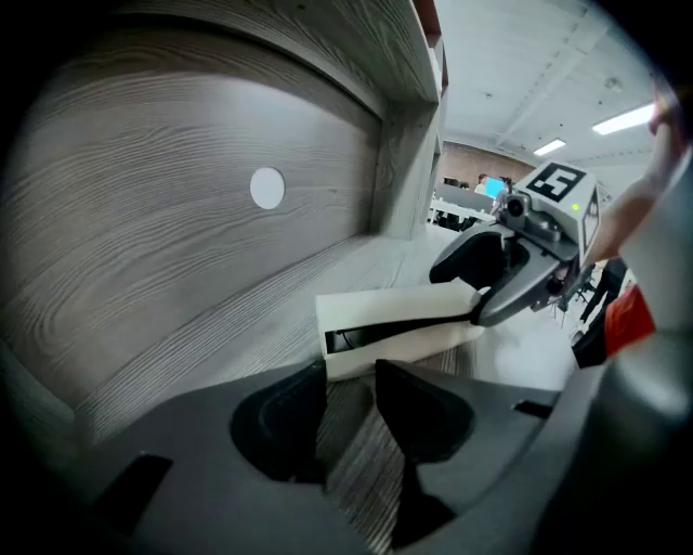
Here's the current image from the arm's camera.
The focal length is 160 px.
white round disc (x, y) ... [266, 188]
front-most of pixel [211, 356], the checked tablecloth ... not in frame
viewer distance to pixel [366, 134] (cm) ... 28.3
